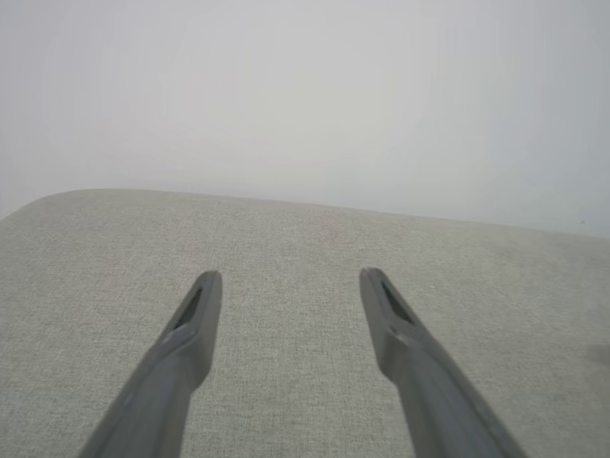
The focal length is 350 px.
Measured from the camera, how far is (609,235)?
2.356 ft

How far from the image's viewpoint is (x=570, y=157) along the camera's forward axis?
2.045 feet

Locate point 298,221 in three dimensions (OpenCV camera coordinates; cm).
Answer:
(-1.0, -0.9, 40.4)

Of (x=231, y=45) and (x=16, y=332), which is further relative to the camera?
(x=231, y=45)

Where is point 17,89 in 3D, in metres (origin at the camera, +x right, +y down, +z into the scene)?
(-0.441, -0.214, 0.503)

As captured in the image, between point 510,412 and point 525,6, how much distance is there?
0.537 meters

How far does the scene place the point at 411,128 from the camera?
1.894 feet

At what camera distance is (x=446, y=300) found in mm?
305

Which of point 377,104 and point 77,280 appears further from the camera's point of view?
point 377,104

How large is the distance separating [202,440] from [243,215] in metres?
0.253

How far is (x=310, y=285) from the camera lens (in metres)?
0.304

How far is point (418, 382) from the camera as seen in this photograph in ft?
0.238

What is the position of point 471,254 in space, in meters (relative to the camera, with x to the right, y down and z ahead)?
(0.176, 0.027, 0.379)

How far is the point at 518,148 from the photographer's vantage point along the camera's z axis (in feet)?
1.995

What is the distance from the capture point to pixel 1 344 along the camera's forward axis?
22.8cm

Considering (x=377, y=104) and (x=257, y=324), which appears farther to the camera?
(x=377, y=104)

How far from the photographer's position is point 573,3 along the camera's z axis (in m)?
0.490

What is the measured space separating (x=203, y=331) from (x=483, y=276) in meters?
0.326

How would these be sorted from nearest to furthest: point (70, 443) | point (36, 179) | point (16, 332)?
1. point (70, 443)
2. point (16, 332)
3. point (36, 179)

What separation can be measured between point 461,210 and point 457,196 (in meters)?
0.032

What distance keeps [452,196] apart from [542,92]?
212 millimetres

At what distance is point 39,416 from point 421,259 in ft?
1.069

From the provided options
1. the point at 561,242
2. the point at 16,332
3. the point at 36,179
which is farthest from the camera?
the point at 36,179
